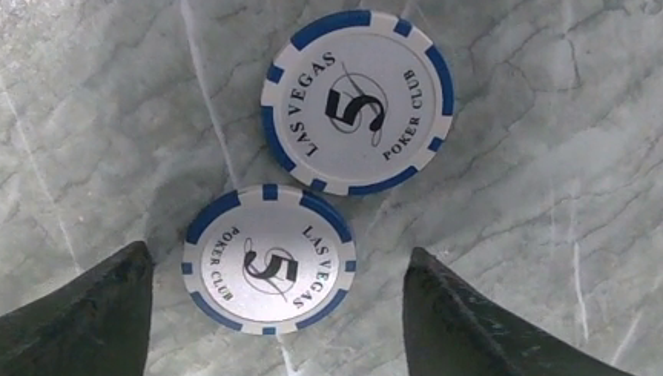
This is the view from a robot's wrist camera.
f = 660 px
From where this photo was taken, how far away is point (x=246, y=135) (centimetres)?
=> Estimated at 14.0 centimetres.
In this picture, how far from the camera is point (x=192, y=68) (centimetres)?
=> The depth is 13.2 centimetres.
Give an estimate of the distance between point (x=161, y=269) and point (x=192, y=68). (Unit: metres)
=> 0.049 metres or so.
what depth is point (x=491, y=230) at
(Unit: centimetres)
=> Estimated at 15.8 centimetres.
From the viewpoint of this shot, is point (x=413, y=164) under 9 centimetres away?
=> no
